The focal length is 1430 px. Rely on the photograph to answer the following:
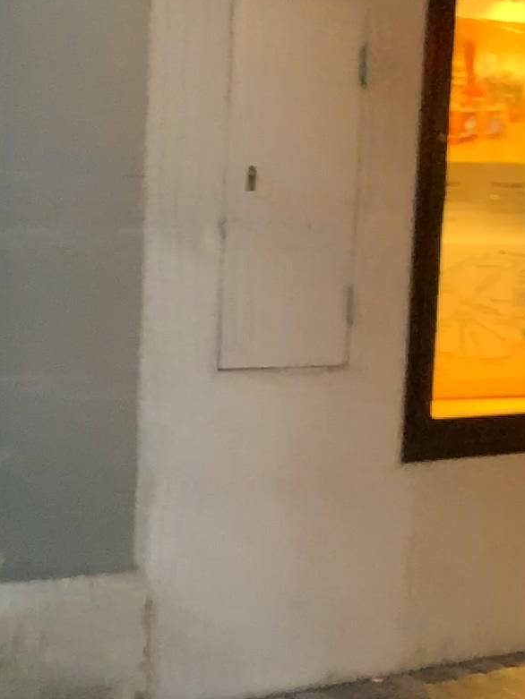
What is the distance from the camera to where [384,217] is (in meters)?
3.59

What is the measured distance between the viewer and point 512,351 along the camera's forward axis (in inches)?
173

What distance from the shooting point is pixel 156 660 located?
11.0 ft

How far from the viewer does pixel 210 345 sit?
3.35 meters

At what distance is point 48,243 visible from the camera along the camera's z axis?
307 centimetres

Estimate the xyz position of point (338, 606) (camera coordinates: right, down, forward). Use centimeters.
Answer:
(19, 65, 365)

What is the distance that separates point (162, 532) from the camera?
10.9ft

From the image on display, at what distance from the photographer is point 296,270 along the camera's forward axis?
345 cm

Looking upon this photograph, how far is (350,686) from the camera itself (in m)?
3.67

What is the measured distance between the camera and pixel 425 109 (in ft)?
11.8
